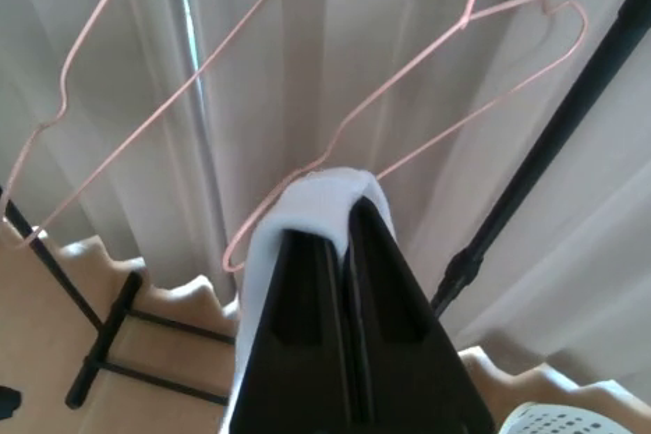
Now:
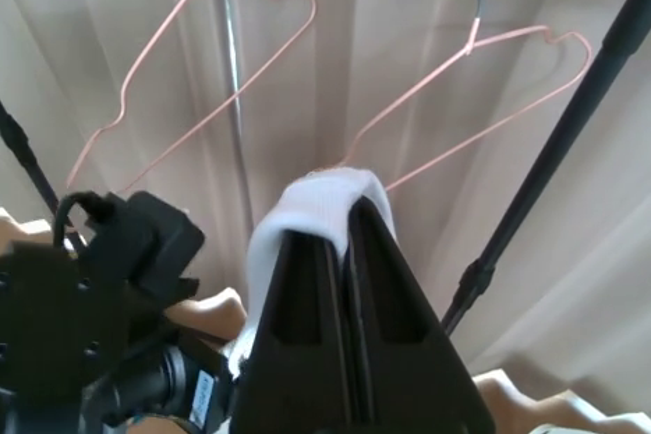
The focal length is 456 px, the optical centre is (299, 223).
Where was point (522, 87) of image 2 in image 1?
[508, 62]
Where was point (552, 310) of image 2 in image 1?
[532, 289]
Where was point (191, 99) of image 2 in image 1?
[149, 78]
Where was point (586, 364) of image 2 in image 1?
[564, 339]
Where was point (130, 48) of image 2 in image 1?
[75, 23]
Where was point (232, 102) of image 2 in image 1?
[192, 83]
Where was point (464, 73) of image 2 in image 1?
[447, 47]
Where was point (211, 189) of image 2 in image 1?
[176, 175]
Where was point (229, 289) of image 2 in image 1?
[201, 277]
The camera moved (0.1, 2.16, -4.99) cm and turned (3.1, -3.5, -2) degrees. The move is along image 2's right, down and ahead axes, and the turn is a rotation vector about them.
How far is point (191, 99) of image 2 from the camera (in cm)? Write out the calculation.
Match in image 1: (149, 78)
Lens distortion: small
Corrected for the turn = (149, 78) rotated by (-3.1, 3.5, 2) degrees = (186, 103)
Shift in x = 186 - 191 = -5 px, too small to triangulate
Depth by eye ≈ 83.6 cm
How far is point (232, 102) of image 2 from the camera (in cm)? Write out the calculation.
Match in image 1: (192, 83)
Lens distortion: small
Corrected for the turn = (192, 83) rotated by (-3.1, 3.5, 2) degrees = (227, 108)
Shift in y = 108 - 102 = 6 px, too small to triangulate
Depth by eye ≈ 72.8 cm
